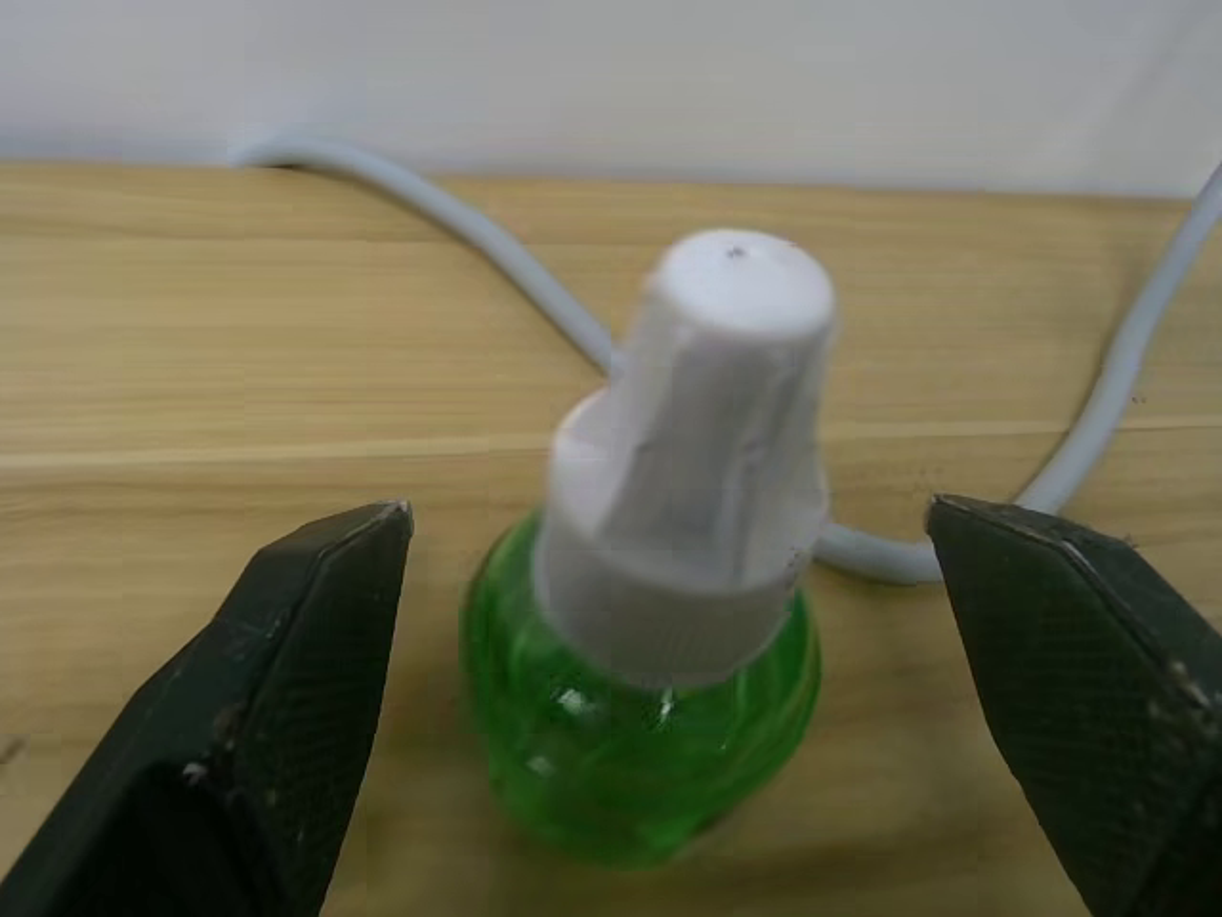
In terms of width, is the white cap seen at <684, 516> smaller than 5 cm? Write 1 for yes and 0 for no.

1

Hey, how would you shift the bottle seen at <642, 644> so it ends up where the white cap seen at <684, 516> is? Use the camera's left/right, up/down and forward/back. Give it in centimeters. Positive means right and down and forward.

(+0.3, -1.3, -1.1)

